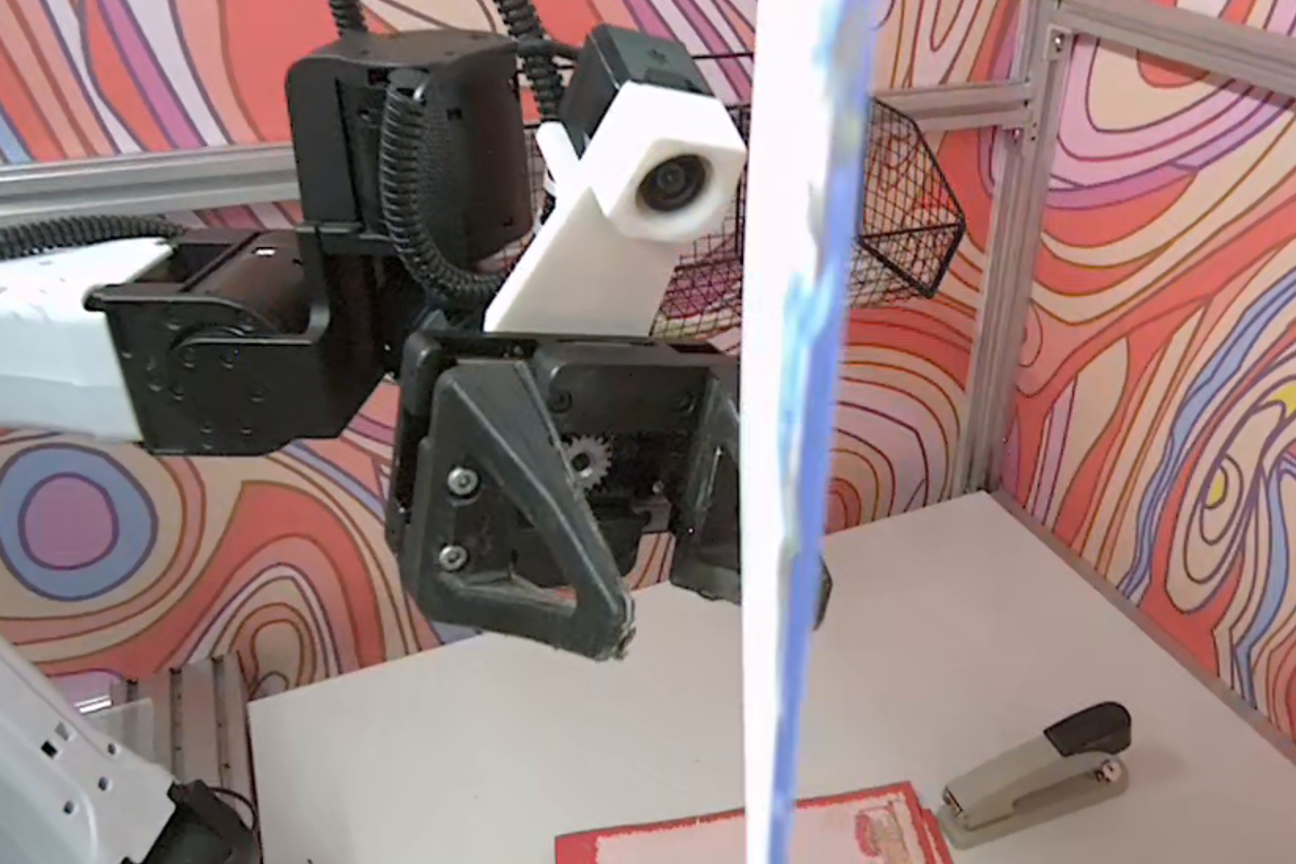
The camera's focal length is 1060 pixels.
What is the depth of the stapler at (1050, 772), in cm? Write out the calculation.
Actual size: about 14.9 cm
Edge pixels: (941, 821), (1129, 737)
Size in the image = sqrt((1129 - 941)^2 + (821 - 737)^2) = 206 px
Depth = focal length * actual size / size in the image = 1060 * 14.9 / 206 = 76.7 cm
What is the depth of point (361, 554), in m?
0.874
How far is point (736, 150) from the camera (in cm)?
27.7
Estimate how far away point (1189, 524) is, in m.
0.929
